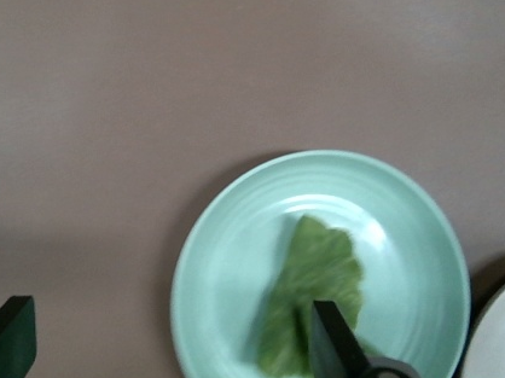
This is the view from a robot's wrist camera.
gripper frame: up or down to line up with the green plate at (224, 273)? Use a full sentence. For pointing at the green plate at (224, 273), the required vertical shift in the tool frame is down.
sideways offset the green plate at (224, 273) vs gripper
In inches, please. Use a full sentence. Measured left/right from the fingertips, the green plate at (224, 273) sits 0.9 in right.
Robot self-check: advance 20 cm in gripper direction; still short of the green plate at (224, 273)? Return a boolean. false
